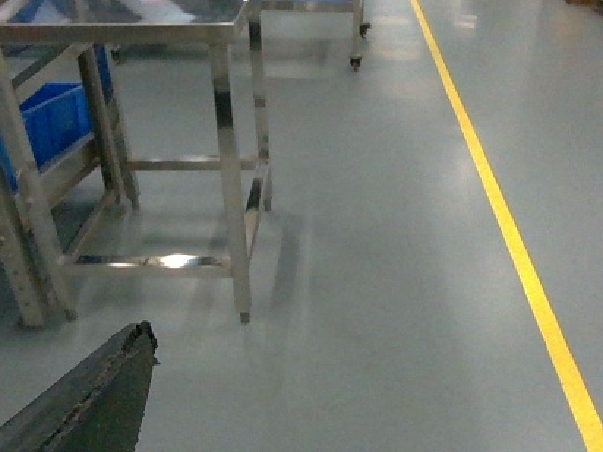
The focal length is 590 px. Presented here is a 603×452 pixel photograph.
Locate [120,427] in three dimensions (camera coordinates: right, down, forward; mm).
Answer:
(-27, 30, 90)

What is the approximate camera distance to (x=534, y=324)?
5.012 ft

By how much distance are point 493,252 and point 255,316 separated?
0.772m

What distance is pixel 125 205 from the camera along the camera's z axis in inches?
82.60

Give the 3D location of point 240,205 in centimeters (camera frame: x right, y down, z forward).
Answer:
(-13.8, -4.8, 136.1)

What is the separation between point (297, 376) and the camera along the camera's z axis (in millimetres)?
1400

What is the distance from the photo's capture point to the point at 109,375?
0.085m

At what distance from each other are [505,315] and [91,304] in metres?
1.124

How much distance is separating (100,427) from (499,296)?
1.659 metres

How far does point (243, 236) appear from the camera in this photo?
141.1 centimetres

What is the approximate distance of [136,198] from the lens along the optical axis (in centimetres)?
205.6

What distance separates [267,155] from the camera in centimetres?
192.1

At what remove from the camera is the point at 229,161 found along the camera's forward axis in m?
1.285

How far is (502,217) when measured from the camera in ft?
6.496

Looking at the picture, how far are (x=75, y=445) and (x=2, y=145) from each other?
1.452 meters

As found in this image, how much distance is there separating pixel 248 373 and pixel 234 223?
361 millimetres

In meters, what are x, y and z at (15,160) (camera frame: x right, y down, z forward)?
(-0.625, -0.146, 1.315)

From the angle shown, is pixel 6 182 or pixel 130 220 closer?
pixel 6 182

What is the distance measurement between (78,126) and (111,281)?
1.943 feet
